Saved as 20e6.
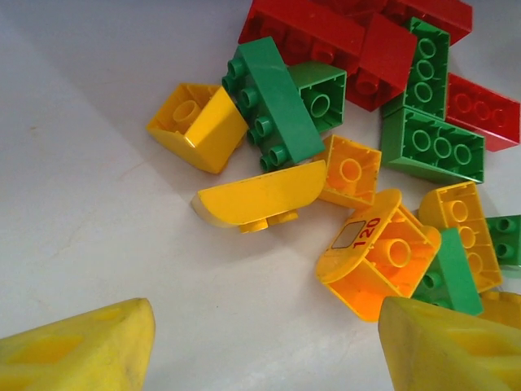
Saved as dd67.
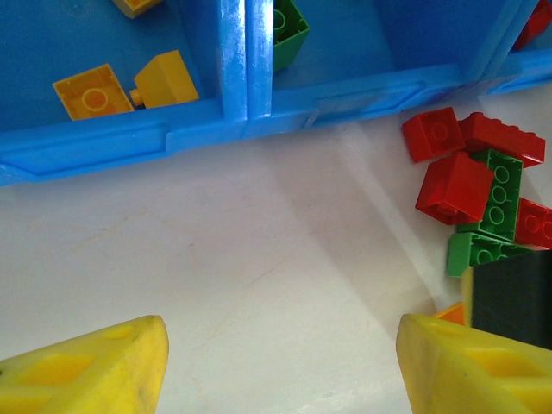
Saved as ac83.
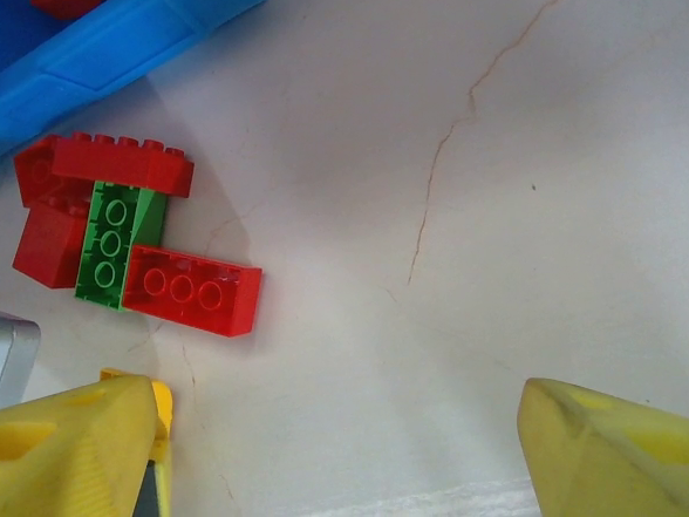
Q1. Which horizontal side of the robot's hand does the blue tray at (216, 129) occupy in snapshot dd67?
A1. left

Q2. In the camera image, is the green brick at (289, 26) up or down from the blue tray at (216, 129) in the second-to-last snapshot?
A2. up

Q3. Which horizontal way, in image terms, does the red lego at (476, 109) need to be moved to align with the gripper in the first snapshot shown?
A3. left

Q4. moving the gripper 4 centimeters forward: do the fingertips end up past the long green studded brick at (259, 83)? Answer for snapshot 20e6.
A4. No

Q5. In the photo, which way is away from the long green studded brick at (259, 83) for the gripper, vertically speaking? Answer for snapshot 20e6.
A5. down

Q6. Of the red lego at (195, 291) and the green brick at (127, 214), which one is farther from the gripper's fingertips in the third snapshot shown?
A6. green brick

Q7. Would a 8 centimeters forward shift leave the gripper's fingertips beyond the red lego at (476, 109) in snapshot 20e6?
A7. No

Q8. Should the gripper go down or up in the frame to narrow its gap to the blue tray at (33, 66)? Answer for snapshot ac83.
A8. up

